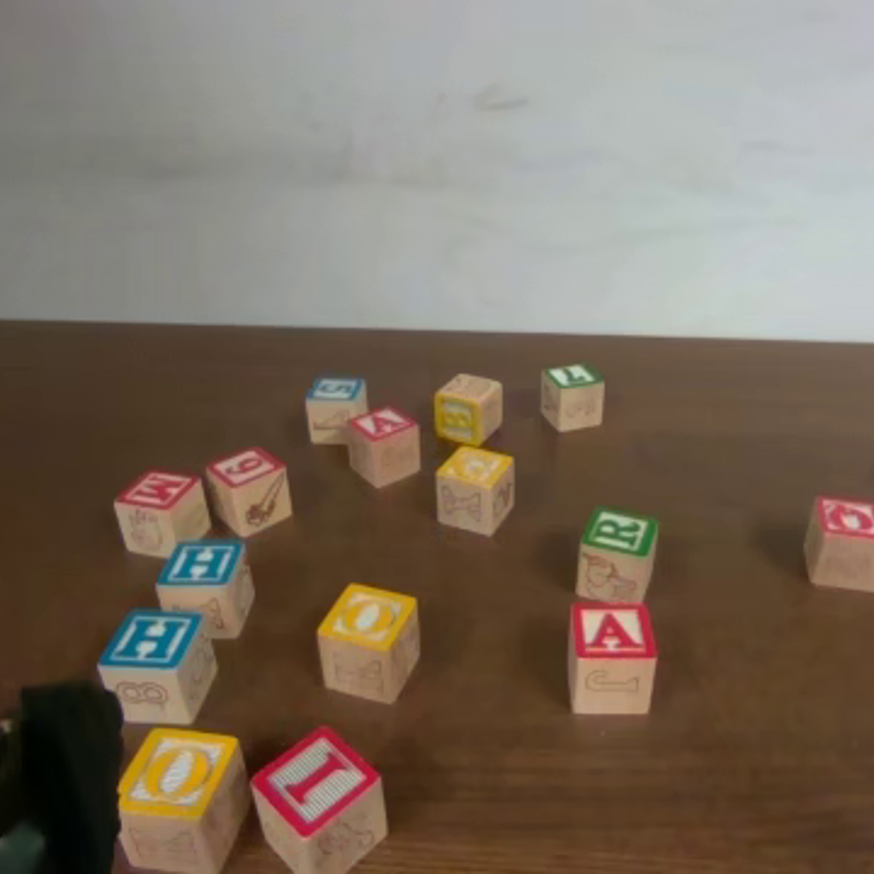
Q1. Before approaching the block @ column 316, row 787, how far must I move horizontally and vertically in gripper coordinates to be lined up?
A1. 5.8 cm to the left and 13.1 cm down

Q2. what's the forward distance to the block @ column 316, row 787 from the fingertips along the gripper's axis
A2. ~9.9 cm

